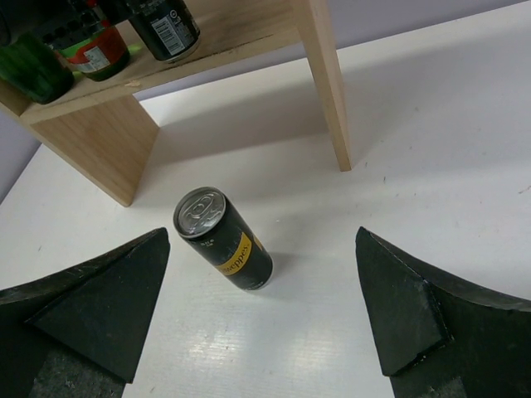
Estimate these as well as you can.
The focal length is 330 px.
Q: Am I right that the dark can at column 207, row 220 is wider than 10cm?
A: No.
